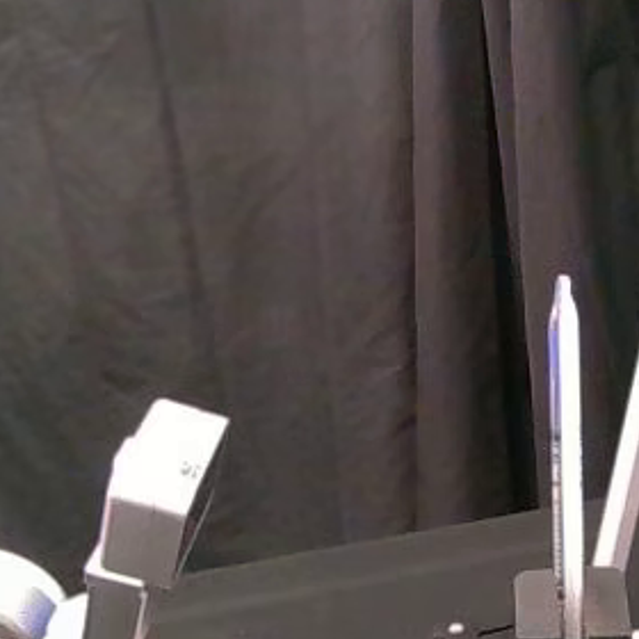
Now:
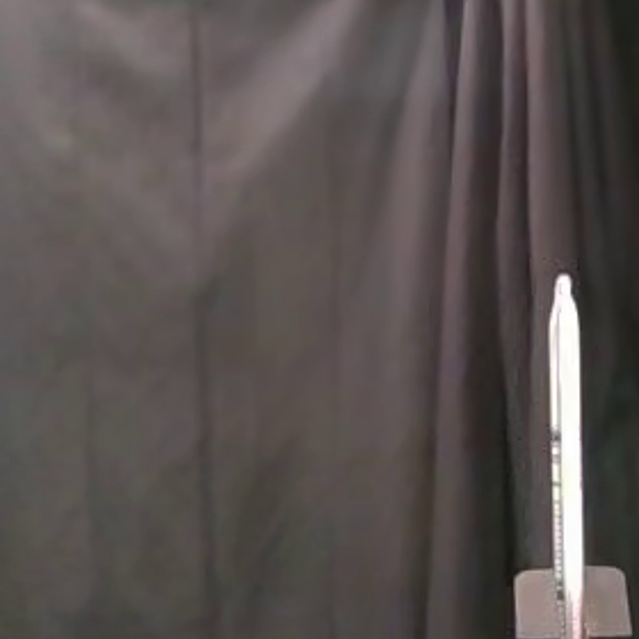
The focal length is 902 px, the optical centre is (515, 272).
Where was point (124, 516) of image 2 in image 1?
[93, 196]
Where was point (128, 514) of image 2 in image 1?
[98, 194]
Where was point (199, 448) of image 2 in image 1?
[162, 120]
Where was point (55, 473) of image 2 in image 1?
[14, 155]
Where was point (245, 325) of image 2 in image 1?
out of view
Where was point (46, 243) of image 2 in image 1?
out of view
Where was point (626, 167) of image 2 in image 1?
out of view
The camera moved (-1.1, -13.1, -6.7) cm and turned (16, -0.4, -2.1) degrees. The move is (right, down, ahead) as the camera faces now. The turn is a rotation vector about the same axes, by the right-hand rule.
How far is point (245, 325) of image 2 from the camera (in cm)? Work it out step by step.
Match in image 1: out of view, so can't triangulate
Estimated depth ≈ 127.3 cm
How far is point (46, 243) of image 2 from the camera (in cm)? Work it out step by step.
Match in image 1: out of view, so can't triangulate
Estimated depth ≈ 131.3 cm
